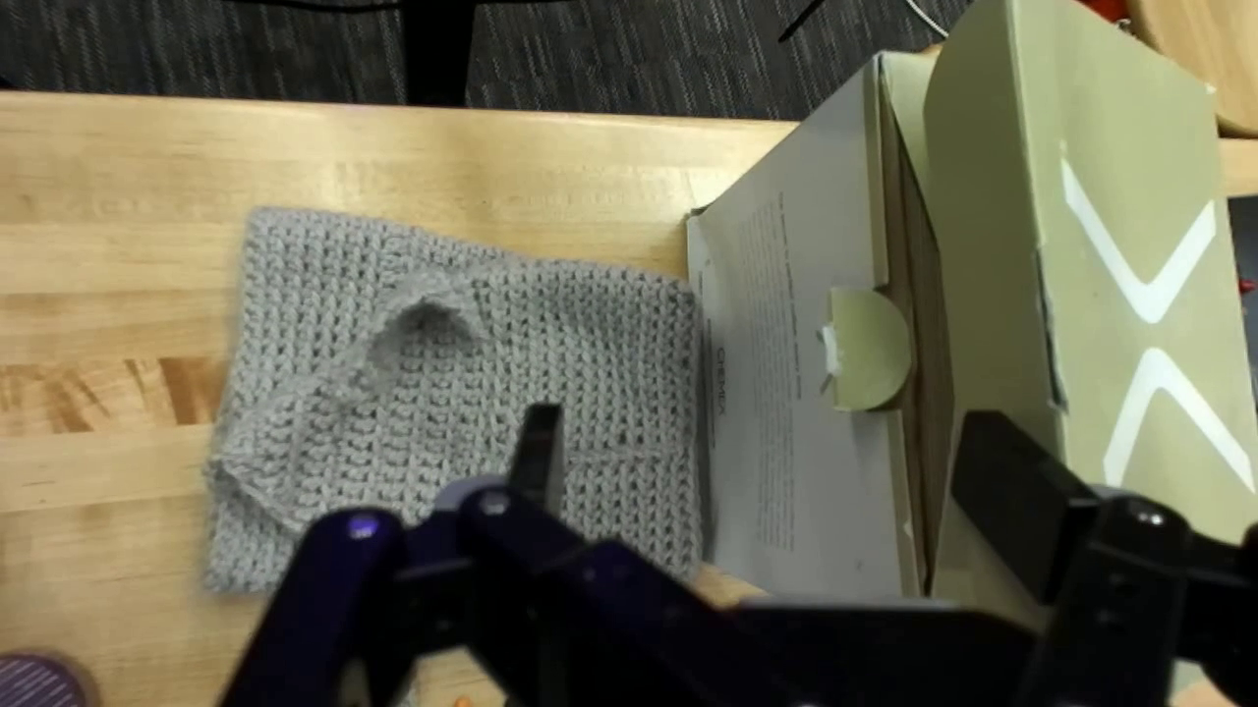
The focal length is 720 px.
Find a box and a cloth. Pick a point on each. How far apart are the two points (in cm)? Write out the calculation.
Box: pixel (787, 373), depth ≈ 22.8 cm
Cloth: pixel (462, 394), depth ≈ 28.2 cm
Offset across the image ≈ 11.6 cm
Depth offset = 28.2 − 22.8 = 5.4 cm
Distance = √(offset across the image² + depth offset²) = √(11.6² + 5.4²) = 12.8 cm
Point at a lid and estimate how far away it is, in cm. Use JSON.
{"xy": [1145, 333], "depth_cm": 16.5}
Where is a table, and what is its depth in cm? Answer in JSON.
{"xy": [147, 158], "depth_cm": 28.1}
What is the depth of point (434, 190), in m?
0.307
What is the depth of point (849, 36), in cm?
149.3
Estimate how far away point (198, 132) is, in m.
0.286
